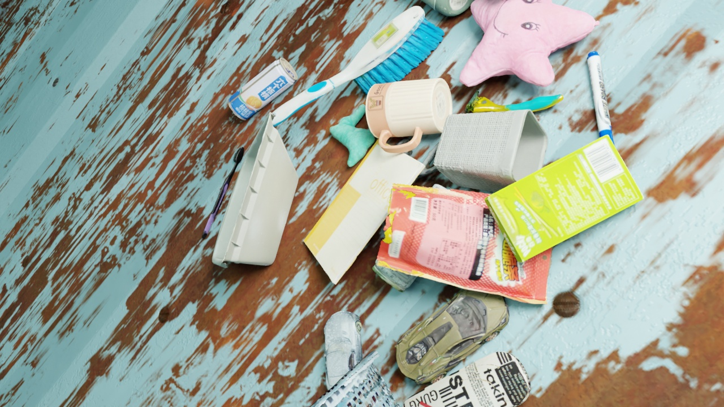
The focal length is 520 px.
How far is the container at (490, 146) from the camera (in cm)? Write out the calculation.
Edge pixels: (436, 150), (546, 149)
Physical span ≈ 14.3 cm
Span in pixels = sqrt((546 - 436)^2 + (150 - 149)^2) = 110 px
Depth = focal length * physical span / span in pixels = 520 * 14.3 / 110 = 67.6 cm
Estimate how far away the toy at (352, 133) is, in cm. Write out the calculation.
Edge pixels: (342, 118), (363, 157)
Physical span ≈ 7.3 cm
Span in pixels = sqrt((363 - 342)^2 + (157 - 118)^2) = 44 px
Depth = focal length * physical span / span in pixels = 520 * 7.3 / 44 = 86.3 cm
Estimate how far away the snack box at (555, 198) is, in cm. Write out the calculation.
Edge pixels: (500, 230), (626, 165)
Physical span ≈ 16.2 cm
Span in pixels = sqrt((626 - 500)^2 + (230 - 165)^2) = 142 px
Depth = focal length * physical span / span in pixels = 520 * 16.2 / 142 = 59.3 cm
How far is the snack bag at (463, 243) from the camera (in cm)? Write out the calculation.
Edge pixels: (385, 222), (550, 257)
Physical span ≈ 20.6 cm
Span in pixels = sqrt((550 - 385)^2 + (257 - 222)^2) = 169 px
Depth = focal length * physical span / span in pixels = 520 * 20.6 / 169 = 63.4 cm
